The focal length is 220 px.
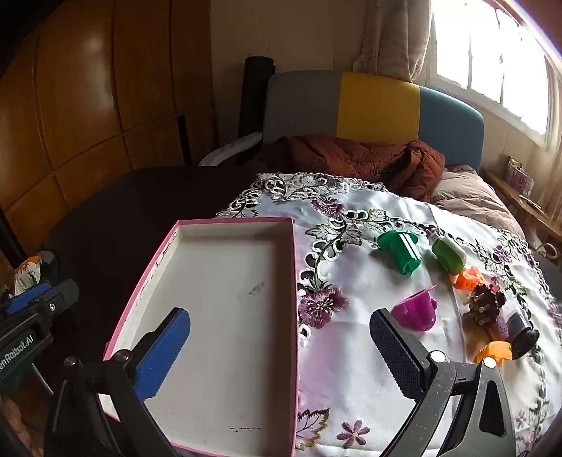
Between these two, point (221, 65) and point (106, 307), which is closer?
point (106, 307)

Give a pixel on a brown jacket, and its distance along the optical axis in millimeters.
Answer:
[351, 158], 707 millimeters

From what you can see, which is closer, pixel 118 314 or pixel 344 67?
pixel 118 314

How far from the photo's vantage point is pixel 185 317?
0.102 meters

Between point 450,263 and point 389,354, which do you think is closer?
point 389,354

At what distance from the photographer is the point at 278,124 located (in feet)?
3.113

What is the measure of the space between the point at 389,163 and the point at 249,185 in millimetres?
495

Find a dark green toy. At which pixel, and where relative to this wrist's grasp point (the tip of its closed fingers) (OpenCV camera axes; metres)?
(400, 251), offset (0.169, -0.028, 0.140)

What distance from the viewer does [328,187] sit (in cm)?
45.1

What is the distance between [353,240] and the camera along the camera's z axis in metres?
0.320

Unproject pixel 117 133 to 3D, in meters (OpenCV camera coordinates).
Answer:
(-0.734, -0.509, 0.673)

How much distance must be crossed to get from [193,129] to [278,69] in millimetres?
636

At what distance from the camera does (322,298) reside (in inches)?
9.67

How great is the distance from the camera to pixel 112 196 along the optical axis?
1.718 feet

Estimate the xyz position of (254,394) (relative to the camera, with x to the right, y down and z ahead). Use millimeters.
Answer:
(-22, 132, 158)

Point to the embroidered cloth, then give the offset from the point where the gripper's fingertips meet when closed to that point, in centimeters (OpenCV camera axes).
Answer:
(351,369), offset (6.8, 8.2, 4.5)

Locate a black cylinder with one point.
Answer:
[523,334]

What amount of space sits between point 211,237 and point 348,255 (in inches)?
8.30

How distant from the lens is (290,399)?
0.494 feet

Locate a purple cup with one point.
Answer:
(416, 311)

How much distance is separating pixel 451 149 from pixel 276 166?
0.809m

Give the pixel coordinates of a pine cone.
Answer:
(485, 304)

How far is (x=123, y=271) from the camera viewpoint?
0.281m
